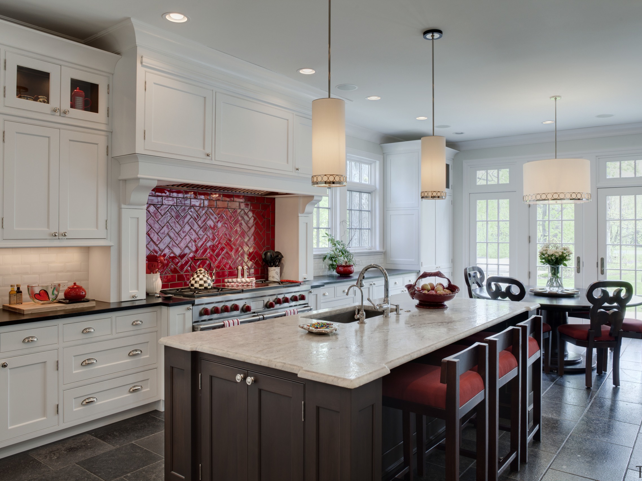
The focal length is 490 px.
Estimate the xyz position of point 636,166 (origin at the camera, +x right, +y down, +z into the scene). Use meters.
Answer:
(4.15, -0.98, 6.29)

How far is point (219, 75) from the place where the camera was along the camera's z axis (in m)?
4.04

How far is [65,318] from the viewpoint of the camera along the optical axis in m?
3.22

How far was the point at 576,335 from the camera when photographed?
4527mm

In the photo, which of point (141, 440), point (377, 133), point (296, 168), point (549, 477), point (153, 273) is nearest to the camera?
point (549, 477)

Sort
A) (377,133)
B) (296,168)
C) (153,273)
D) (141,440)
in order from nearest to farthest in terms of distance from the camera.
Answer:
(141,440) < (153,273) < (296,168) < (377,133)

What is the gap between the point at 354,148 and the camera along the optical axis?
646cm

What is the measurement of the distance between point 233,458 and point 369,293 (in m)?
3.72

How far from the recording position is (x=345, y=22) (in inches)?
130

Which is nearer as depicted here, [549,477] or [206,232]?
[549,477]

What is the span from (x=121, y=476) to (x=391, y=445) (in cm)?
154

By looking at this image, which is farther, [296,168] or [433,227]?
[433,227]

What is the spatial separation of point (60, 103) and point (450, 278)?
231 inches

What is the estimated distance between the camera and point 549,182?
4.68m

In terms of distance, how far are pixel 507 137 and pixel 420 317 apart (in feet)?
16.3

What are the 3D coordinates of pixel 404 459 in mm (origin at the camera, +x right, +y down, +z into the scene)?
(469, 1235, 2738)

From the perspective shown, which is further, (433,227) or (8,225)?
(433,227)

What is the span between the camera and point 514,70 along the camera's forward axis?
13.9 feet

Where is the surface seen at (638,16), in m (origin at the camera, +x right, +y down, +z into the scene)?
(2.08, -1.47, 3.13)

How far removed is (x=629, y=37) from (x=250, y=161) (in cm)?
307

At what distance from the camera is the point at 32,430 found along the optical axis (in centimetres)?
311

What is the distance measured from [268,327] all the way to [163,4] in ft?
6.96

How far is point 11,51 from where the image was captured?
313 centimetres
